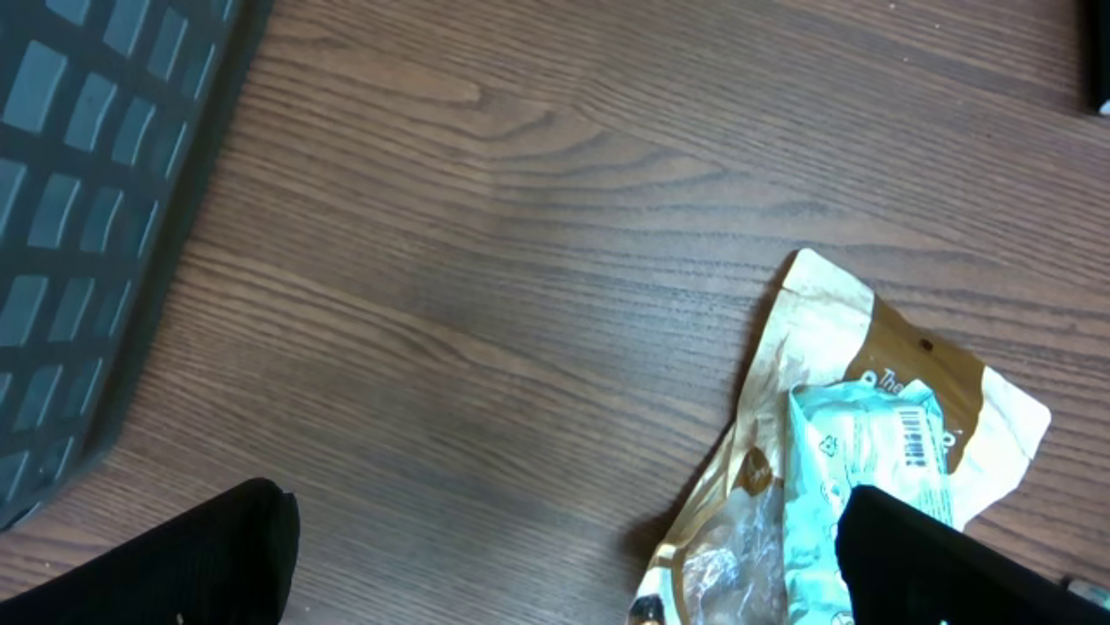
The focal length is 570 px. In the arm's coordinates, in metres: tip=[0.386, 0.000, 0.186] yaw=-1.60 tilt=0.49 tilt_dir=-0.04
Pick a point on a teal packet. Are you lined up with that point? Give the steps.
Teal packet: at (864, 434)
Spot straight below the gripper: (554, 391)
Error right in the image ≈ 0.132 m
Error up in the image ≈ -0.013 m
Image right, in the arm's axes = (cos(yaw), sin(yaw)) = (cos(-1.60), sin(-1.60)) = (-0.029, -1.000)
Image up, in the arm's axes = (-sin(yaw), cos(yaw)) = (1.000, -0.029)
Move = error right × image right + error up × image up = 0.132 × (-0.029, -1.000) + (-0.013) × (1.000, -0.029) = (-0.017, -0.132) m
Goal = tip + move = (0.386, 0.000) + (-0.017, -0.132) = (0.369, -0.132) m
Length of the move = √((-0.017)² + (-0.132)²) = 0.133 m
Lined up (within 0.02 m)? 0.133 ≥ 0.02, so no
